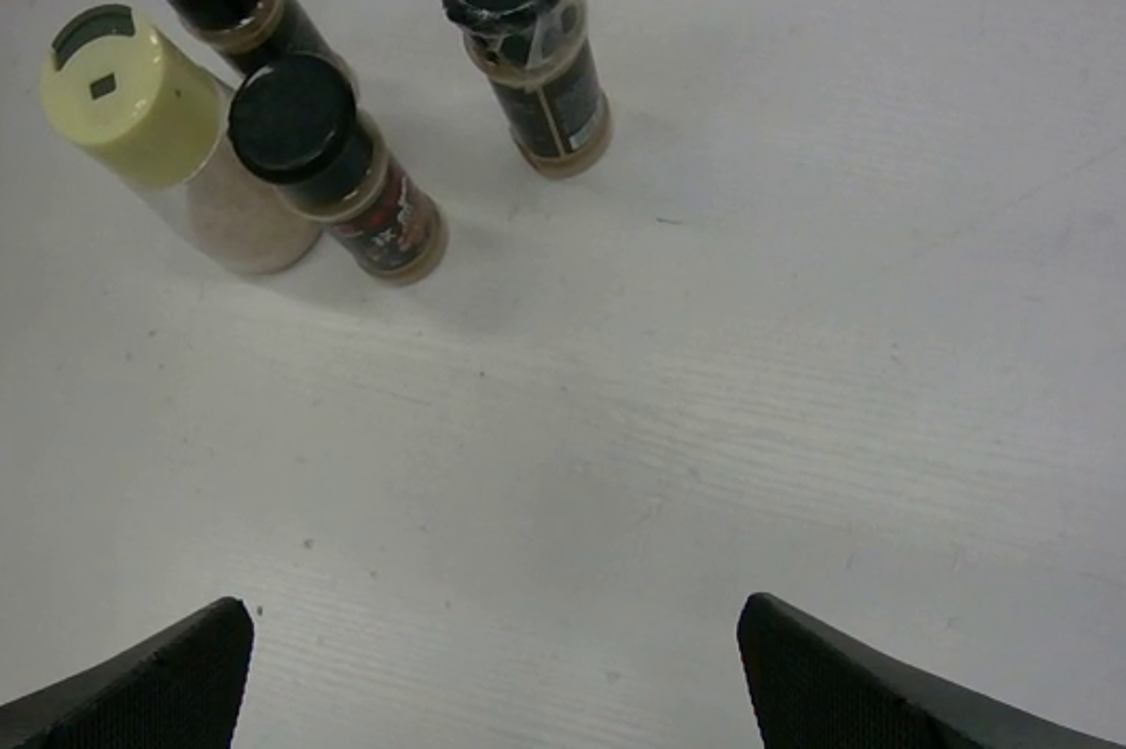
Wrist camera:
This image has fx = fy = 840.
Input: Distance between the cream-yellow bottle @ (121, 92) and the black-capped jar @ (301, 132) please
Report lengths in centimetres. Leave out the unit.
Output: 6.5
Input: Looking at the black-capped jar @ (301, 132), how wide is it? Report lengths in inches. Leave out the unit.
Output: 1.4
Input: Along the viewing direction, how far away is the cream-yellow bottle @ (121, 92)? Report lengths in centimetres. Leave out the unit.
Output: 25.6
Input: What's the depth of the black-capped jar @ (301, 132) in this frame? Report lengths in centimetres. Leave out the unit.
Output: 24.2
